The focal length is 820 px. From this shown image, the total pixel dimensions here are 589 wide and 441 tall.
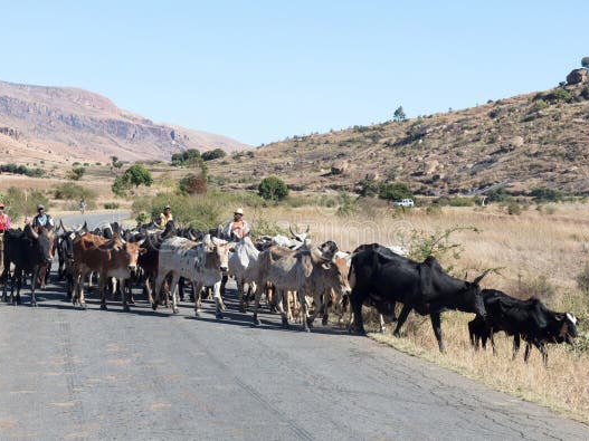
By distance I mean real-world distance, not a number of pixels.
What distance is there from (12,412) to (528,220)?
1352 inches

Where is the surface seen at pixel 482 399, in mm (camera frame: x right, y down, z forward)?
(2266, 2161, 9963)

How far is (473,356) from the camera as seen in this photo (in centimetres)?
1308

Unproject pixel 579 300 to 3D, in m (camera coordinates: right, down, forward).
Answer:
(7.56, 2.14, 22.01)

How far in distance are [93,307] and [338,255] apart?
535 centimetres

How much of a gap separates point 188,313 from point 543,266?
15.8 meters

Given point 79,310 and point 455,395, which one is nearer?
point 455,395

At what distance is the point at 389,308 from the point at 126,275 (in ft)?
17.9

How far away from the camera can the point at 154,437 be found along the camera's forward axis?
774 centimetres

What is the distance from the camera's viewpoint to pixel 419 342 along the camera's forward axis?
1461 centimetres

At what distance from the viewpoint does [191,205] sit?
39.4 metres

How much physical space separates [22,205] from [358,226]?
1085 inches

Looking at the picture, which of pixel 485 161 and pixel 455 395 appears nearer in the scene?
pixel 455 395

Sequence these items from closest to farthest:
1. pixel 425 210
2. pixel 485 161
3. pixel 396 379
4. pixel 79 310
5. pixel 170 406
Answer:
pixel 170 406
pixel 396 379
pixel 79 310
pixel 425 210
pixel 485 161

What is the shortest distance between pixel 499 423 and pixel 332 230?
25.0 m

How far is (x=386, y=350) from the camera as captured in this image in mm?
13261

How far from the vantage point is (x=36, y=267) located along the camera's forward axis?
17330 millimetres

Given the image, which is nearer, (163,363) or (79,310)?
(163,363)

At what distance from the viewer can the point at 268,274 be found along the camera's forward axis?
15837mm

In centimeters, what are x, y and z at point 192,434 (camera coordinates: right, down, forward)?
(-98, 207, 784)

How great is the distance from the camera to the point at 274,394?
958 cm

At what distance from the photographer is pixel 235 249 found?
1684 cm

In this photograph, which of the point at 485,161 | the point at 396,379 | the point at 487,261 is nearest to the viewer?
the point at 396,379
